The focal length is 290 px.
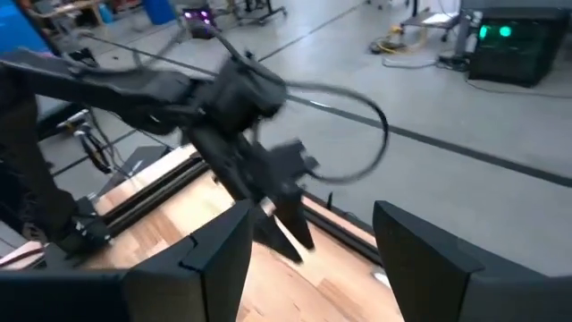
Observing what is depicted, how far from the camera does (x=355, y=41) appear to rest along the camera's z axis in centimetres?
366.8

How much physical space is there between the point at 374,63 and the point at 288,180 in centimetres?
310.9

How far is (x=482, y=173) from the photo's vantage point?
1714 millimetres

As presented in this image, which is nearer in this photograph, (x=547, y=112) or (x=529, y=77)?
(x=547, y=112)

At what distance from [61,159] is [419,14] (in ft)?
13.802

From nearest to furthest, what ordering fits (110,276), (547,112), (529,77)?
(110,276)
(547,112)
(529,77)

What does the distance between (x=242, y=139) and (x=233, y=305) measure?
0.878 ft

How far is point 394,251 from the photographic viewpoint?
0.088 m

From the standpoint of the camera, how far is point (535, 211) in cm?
146.1

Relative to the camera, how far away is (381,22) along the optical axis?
13.214ft

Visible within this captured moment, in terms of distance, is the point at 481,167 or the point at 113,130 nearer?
the point at 481,167

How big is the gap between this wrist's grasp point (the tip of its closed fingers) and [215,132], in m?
0.247

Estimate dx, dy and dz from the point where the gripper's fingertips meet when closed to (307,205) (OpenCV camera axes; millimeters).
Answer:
(35, 72, 499)

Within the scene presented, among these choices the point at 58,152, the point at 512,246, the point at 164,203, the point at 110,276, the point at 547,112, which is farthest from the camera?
the point at 58,152

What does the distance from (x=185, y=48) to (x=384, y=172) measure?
4.031m

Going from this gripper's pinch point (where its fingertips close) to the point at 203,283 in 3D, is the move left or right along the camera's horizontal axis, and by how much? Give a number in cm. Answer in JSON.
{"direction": "left", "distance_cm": 2.8}

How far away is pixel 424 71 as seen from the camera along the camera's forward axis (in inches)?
109.38

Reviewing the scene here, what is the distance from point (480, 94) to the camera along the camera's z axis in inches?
91.63

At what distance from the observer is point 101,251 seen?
2.078ft

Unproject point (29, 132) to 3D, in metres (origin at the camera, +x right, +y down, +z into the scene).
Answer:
(-0.387, -0.044, 0.433)

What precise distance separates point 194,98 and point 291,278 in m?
0.348

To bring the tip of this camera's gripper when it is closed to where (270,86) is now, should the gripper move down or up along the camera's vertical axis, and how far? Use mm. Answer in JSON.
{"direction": "up", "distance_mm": 98}

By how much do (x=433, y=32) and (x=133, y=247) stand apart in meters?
3.900

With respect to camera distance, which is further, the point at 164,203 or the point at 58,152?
the point at 58,152

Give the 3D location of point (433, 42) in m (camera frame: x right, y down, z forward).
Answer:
(1.657, -1.350, 3.239)

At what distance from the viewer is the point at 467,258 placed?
6.4cm

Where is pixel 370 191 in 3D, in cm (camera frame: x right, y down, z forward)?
(51.2, 17.9, 175.5)
